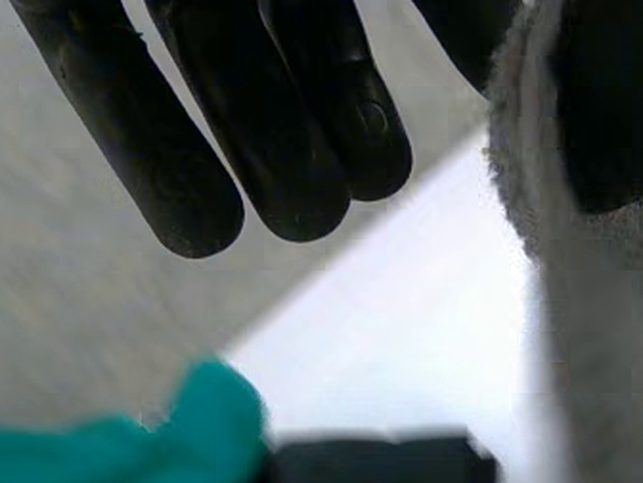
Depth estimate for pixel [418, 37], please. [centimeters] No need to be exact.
69
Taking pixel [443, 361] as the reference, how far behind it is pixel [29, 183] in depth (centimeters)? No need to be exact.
14
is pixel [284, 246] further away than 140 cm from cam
No
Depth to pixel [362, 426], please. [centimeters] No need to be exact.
48
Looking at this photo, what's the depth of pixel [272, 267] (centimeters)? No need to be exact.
69
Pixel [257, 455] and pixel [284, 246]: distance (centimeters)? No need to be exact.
34
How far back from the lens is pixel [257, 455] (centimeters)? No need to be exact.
36
